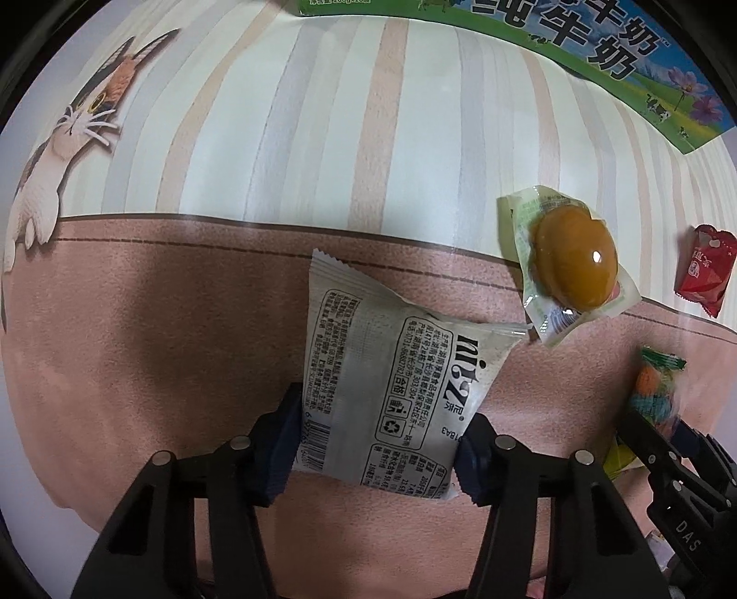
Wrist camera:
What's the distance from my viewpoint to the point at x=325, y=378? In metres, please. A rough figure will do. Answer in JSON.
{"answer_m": 0.10}

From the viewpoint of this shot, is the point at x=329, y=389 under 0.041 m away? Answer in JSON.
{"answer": false}

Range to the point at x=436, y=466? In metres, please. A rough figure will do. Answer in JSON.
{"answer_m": 0.09}

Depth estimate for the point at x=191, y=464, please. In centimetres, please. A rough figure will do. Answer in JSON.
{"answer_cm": 7}

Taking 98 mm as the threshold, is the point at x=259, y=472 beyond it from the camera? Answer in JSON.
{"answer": false}

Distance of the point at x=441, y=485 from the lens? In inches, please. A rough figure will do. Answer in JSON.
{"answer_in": 4}

